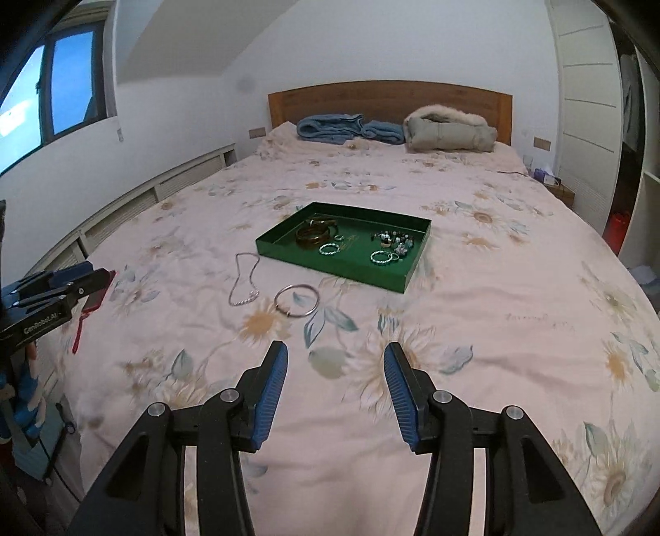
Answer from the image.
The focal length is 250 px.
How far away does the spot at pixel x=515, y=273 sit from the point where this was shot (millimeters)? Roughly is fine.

378 mm

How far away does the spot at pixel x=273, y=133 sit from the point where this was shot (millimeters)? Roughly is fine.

1512 mm

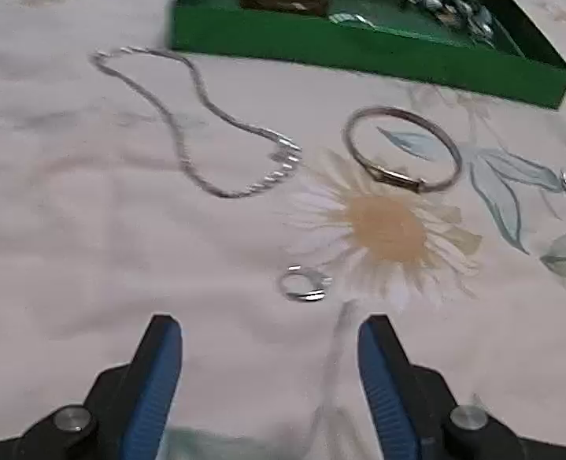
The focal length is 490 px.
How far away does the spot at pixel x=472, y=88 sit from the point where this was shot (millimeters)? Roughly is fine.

318 mm

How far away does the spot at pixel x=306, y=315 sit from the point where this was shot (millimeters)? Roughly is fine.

190 mm

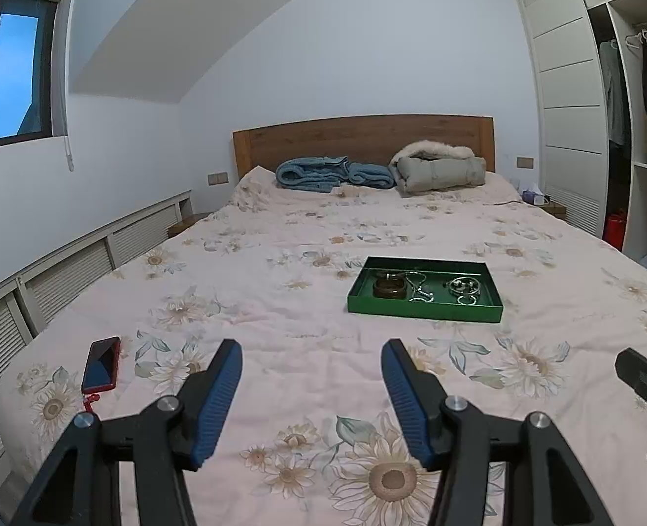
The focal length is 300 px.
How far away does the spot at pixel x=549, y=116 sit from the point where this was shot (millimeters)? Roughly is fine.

1592 mm

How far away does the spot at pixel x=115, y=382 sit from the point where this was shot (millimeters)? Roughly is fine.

409 mm

